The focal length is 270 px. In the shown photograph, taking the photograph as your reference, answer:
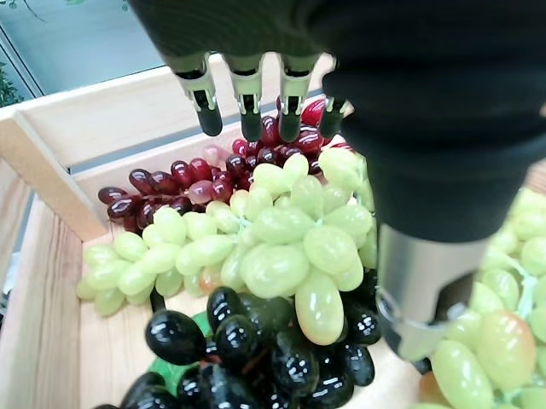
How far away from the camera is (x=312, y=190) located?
5.98 inches

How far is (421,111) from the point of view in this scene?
4.7 centimetres

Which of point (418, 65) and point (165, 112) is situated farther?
point (165, 112)

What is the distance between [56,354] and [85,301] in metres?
0.054

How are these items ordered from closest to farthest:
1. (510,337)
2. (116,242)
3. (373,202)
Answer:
(373,202), (510,337), (116,242)

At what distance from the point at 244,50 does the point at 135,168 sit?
22.6 cm

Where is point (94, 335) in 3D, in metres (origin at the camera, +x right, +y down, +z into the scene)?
(-0.133, 0.084, 0.193)

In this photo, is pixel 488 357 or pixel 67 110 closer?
pixel 488 357

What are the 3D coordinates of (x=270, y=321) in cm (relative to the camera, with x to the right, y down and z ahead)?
(-0.4, 5.1, 13.3)

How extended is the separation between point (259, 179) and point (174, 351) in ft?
0.423

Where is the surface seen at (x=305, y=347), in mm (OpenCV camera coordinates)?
(12, 56, 117)

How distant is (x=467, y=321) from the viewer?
0.132 meters

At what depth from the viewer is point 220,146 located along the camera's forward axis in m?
0.273

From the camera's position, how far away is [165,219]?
204 mm

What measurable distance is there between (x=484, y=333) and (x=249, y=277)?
0.349 feet

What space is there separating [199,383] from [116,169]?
0.216 metres

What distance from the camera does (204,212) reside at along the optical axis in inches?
9.44

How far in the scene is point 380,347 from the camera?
0.165 meters

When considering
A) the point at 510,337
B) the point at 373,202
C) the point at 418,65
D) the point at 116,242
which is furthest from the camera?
the point at 116,242

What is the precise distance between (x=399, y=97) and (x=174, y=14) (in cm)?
5.5

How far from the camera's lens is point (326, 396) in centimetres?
13.0

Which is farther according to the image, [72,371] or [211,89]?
[72,371]

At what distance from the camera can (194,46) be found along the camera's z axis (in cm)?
7.2
